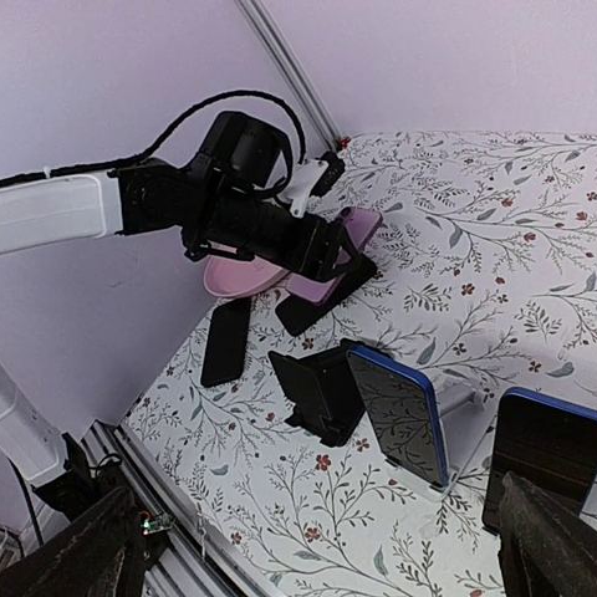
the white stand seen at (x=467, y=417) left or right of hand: right
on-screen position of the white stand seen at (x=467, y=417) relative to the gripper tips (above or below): above
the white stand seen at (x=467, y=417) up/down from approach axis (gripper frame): 0.174m down
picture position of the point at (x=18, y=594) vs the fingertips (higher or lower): lower
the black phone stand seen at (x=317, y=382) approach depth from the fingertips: 0.240m
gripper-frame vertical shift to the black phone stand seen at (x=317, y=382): 0.140m down
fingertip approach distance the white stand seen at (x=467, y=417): 0.224m
